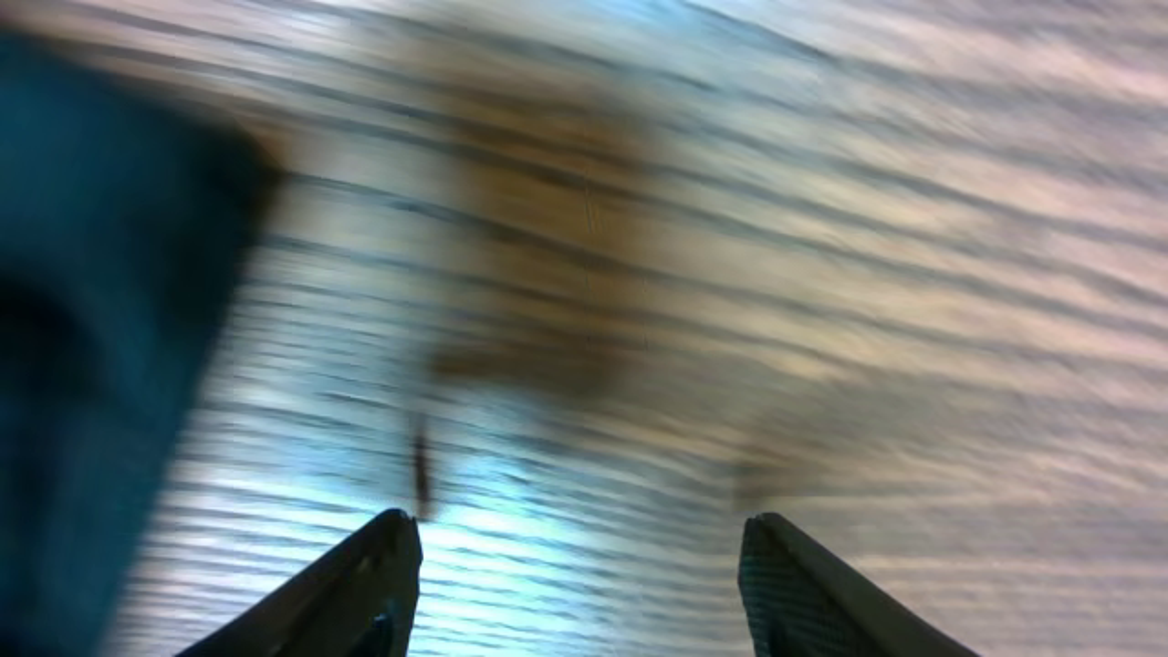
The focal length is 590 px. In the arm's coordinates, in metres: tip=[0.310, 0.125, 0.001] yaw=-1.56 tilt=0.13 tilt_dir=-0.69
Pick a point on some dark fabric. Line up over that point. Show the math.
Dark fabric: at (132, 181)
Spot straight below the gripper: (573, 504)
Error right in the image ≈ -0.063 m
Error up in the image ≈ 0.056 m
Image right, in the arm's axes = (cos(yaw), sin(yaw)) = (cos(-1.56), sin(-1.56)) = (0.011, -1.000)
Image up, in the arm's axes = (-sin(yaw), cos(yaw)) = (1.000, 0.011)
Move = error right × image right + error up × image up = -0.063 × (0.011, -1.000) + 0.056 × (1.000, 0.011) = (0.055, 0.064) m
Target = tip + move = (0.310, 0.125) + (0.055, 0.064) = (0.365, 0.189) m
Length of the move = √(0.055² + 0.064²) = 0.084 m
Lined up to begin with (within 0.02 m)? 0.084 ≥ 0.02, so no
